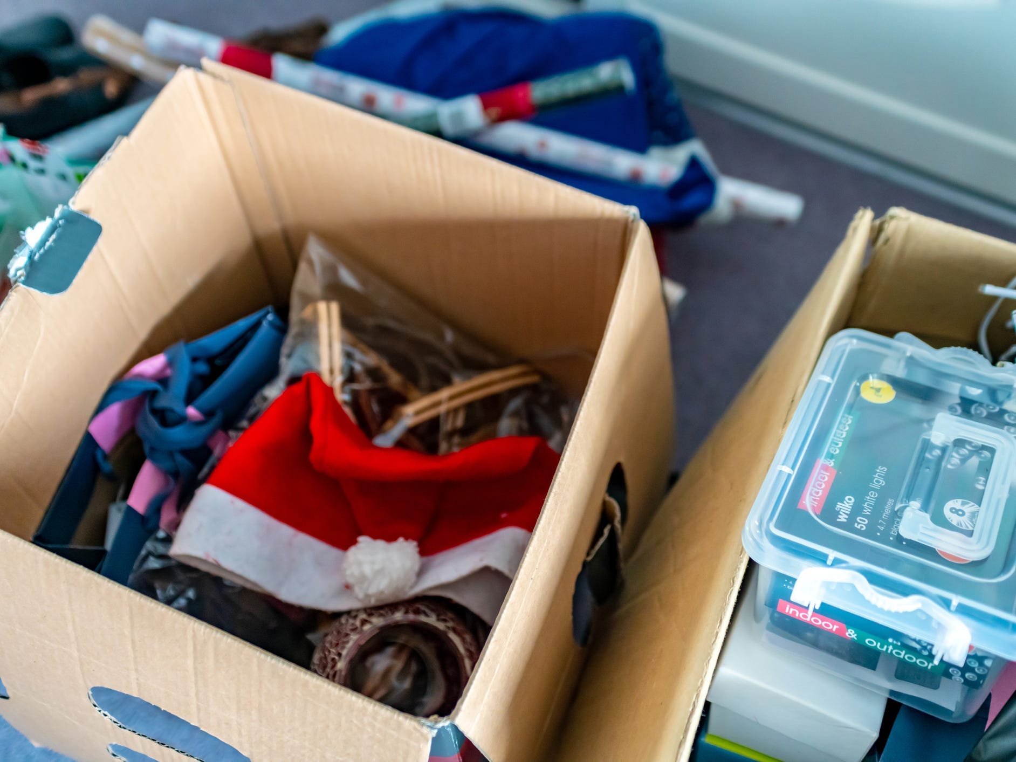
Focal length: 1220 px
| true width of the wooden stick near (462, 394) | 1.7 centimeters. |
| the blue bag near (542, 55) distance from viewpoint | 119.2 centimeters. |
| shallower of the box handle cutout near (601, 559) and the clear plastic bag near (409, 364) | The box handle cutout. |
